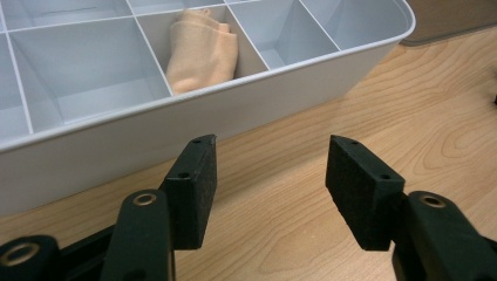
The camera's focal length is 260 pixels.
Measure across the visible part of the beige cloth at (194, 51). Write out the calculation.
Actual span ≈ 4.5 cm
Edge pixels: (171, 51), (237, 51)
Span in pixels = 237 − 171 = 66 px
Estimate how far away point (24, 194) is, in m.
0.120
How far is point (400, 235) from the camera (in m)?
0.067
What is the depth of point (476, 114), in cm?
27.7
